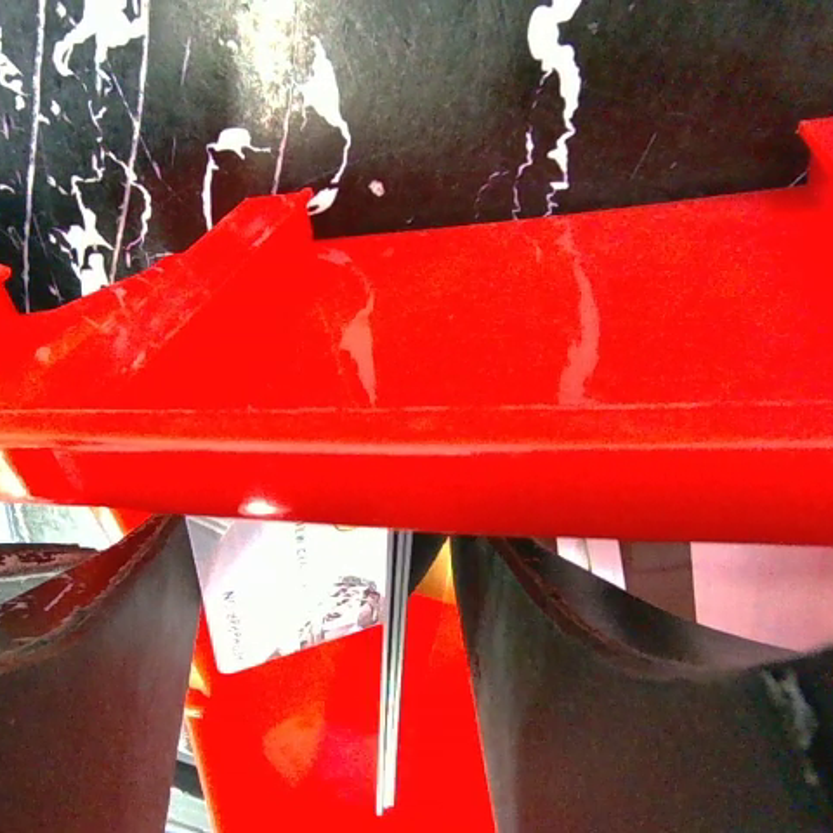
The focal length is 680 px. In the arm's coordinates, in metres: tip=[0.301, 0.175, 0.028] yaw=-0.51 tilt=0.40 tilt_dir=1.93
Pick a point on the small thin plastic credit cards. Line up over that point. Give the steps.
Small thin plastic credit cards: pixel (288, 599)
Going straight down, the gripper lands at: (330, 512)
Error right in the picture ≈ -0.004 m
Error up in the picture ≈ -0.013 m
Picture right, in the arm's axes = (cos(yaw), sin(yaw)) = (cos(-0.51), sin(-0.51)) = (0.873, -0.488)
Picture up, in the arm's axes = (-sin(yaw), cos(yaw)) = (0.488, 0.873)
Move = error right · picture right + error up · picture up = -0.004 · (0.873, -0.488) + (-0.013) · (0.488, 0.873) = (-0.010, -0.009) m
Target = tip + move = (0.301, 0.175) + (-0.010, -0.009) = (0.291, 0.166) m
Length of the move = √((-0.010)² + (-0.009)²) = 0.013 m
Already lined up (within 0.02 m)? 0.013 < 0.02, so yes
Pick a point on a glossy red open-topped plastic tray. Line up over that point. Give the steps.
Glossy red open-topped plastic tray: pixel (471, 434)
Going straight down, the gripper lands at: (330, 512)
Error right in the picture ≈ 0.033 m
Error up in the picture ≈ 0.068 m
Picture right, in the arm's axes = (cos(yaw), sin(yaw)) = (cos(-0.51), sin(-0.51)) = (0.873, -0.488)
Picture up, in the arm's axes = (-sin(yaw), cos(yaw)) = (0.488, 0.873)
Move = error right · picture right + error up · picture up = 0.033 · (0.873, -0.488) + 0.068 · (0.488, 0.873) = (0.062, 0.043) m
Target = tip + move = (0.301, 0.175) + (0.062, 0.043) = (0.363, 0.218) m
Length of the move = √(0.062² + 0.043²) = 0.075 m
Already lined up (within 0.02 m)? 0.075 ≥ 0.02, so no
